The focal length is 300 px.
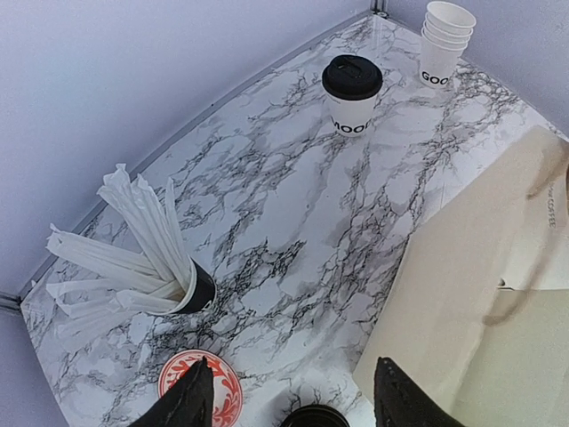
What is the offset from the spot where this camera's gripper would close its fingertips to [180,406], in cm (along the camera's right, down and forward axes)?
(-3.0, -0.4, -2.8)

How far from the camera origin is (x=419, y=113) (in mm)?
494

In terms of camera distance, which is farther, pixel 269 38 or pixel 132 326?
pixel 269 38

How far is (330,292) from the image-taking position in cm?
39.8

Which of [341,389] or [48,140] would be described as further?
[48,140]

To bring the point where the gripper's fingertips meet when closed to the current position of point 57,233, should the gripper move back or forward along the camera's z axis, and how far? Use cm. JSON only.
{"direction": "forward", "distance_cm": 13.6}

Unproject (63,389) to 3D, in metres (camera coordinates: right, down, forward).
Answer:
(-0.418, 0.313, 0.382)

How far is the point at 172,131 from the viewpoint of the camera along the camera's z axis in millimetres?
555

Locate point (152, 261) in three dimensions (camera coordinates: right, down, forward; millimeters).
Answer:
(-163, 49, 329)

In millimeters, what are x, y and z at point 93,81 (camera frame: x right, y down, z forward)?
(-313, -220, 374)

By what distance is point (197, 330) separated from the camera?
15.77 inches

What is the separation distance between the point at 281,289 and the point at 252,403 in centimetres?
16.7

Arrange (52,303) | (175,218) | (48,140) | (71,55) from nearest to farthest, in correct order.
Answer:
(175,218), (71,55), (48,140), (52,303)

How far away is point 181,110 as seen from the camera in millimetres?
543

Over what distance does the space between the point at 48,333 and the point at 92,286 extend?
0.344 meters

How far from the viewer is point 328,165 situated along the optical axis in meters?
0.475

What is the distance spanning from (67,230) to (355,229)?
1.847ft

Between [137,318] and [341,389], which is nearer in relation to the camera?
[341,389]

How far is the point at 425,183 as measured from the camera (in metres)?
0.440

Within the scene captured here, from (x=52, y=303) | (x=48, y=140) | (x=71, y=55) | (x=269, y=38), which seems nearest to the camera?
(x=71, y=55)

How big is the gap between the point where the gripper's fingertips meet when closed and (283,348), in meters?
0.308

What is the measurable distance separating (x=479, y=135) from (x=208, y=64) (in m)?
0.525

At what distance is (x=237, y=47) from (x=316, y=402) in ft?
2.044

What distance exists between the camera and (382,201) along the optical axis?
0.438 meters

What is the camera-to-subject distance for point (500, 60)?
0.514 meters

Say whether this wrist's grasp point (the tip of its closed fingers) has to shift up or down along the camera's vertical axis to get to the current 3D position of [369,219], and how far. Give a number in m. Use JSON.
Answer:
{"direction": "up", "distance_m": 0.053}

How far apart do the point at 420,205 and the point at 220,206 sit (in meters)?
0.313
